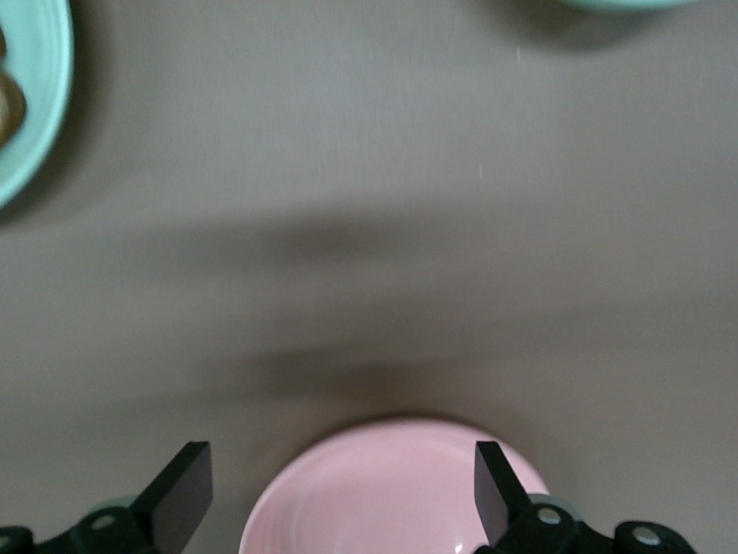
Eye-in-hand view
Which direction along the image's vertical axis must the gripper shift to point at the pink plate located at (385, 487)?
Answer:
Down
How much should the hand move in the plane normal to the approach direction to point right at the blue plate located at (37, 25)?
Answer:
Left: 0.142 meters, up: 0.174 meters
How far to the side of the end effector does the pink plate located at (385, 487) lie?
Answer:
Right: 0.018 meters
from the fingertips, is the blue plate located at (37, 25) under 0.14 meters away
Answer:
Nope
